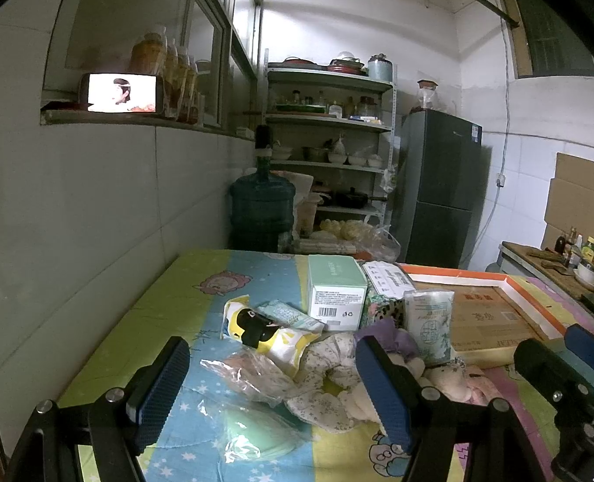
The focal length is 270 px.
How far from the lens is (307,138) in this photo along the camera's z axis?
211.6 cm

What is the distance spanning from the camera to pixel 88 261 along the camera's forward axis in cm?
24.0

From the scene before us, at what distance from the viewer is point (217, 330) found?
0.980ft

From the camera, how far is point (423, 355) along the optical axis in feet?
0.633

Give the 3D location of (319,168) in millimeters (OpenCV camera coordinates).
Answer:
(192, -603, 2174)

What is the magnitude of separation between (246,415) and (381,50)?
2.744 m

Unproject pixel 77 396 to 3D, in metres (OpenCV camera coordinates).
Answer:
(-0.213, 0.147, 0.161)

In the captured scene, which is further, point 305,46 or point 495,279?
point 305,46

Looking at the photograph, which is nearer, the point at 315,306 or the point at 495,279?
the point at 315,306

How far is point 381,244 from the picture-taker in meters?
1.154

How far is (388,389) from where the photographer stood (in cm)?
7.5

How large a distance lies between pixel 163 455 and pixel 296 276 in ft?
1.136

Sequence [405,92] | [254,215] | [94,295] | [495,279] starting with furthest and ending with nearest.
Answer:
[405,92] → [254,215] → [495,279] → [94,295]

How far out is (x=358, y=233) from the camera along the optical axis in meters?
1.279

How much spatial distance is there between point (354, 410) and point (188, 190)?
1.861 feet

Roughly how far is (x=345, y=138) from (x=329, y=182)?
408 millimetres

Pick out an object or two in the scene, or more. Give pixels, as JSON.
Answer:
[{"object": "star-print cloth ring", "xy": [329, 382]}]

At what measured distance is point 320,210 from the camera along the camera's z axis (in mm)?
2064
